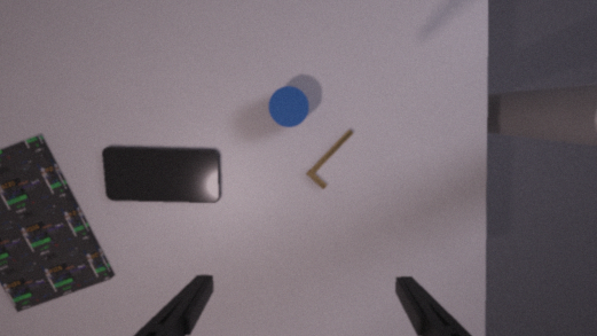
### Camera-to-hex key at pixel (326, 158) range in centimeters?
42.4 centimetres

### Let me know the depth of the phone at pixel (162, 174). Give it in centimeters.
43.0 centimetres

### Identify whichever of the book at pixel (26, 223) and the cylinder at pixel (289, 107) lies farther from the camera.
the book

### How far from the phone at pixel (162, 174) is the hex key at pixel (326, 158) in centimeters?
22.4 centimetres

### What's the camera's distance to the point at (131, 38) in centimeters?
40.6 centimetres

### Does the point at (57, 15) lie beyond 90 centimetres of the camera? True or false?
false

